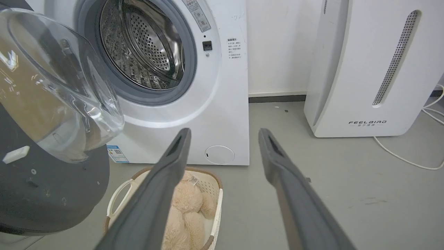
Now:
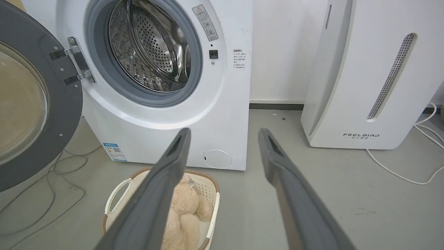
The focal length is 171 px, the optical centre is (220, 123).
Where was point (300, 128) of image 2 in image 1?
[304, 119]
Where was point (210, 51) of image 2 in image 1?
[203, 43]
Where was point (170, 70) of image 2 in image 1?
[168, 68]
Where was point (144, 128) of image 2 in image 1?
[143, 128]
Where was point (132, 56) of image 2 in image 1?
[128, 56]
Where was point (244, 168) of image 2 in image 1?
[247, 162]
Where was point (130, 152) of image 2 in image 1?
[132, 153]
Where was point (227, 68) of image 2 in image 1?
[222, 59]
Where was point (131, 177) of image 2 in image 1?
[133, 178]
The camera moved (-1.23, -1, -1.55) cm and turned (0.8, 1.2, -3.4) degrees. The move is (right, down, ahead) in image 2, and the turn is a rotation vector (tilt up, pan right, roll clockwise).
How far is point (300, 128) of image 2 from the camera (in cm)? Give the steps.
In image 1: (304, 119)
Lens distortion: small
With the camera's turn undone = (304, 119) rotated by (-0.8, -1.2, 3.4) degrees = (300, 126)
Parallax in y = 126 - 128 = -2 px, too small to triangulate
Estimated depth: about 92.0 cm
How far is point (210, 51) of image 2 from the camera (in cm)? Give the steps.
In image 1: (203, 43)
Lens distortion: small
With the camera's turn undone = (203, 43) rotated by (-0.8, -1.2, 3.4) degrees = (204, 45)
Parallax in x = 204 - 210 = -6 px, too small to triangulate
Estimated depth: about 44.3 cm
